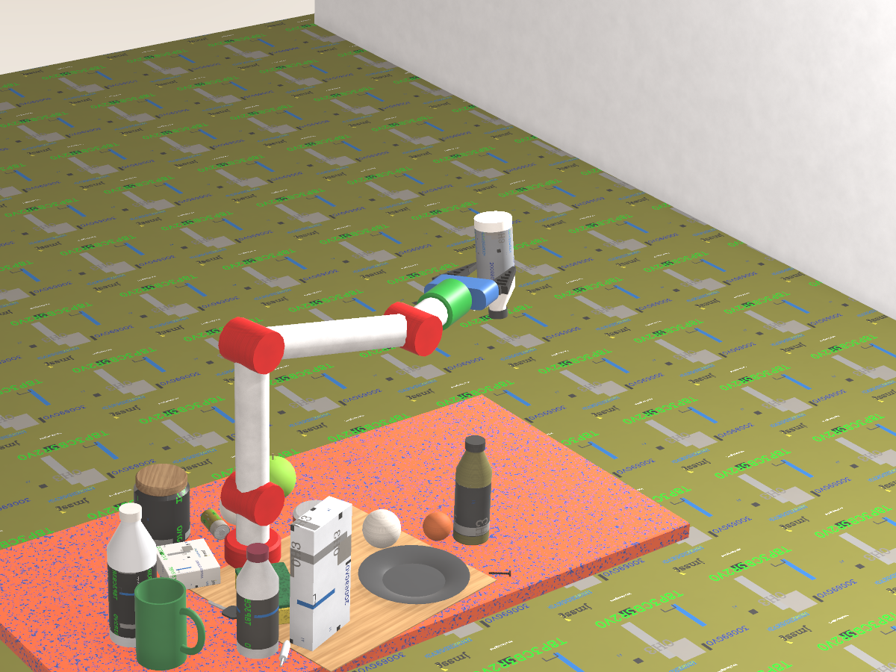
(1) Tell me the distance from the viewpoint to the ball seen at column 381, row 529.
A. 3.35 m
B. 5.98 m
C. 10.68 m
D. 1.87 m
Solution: A.
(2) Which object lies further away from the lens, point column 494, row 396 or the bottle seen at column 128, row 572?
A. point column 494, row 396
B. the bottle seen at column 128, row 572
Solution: A.
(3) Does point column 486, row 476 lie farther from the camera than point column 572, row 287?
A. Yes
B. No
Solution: B.
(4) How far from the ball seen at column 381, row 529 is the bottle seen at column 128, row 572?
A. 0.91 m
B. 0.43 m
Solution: B.
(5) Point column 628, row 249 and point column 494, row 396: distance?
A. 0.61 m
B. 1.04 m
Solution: B.
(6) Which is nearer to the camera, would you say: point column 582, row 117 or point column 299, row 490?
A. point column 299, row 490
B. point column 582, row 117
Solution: A.
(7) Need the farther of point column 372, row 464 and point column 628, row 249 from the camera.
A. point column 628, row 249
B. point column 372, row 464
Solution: A.
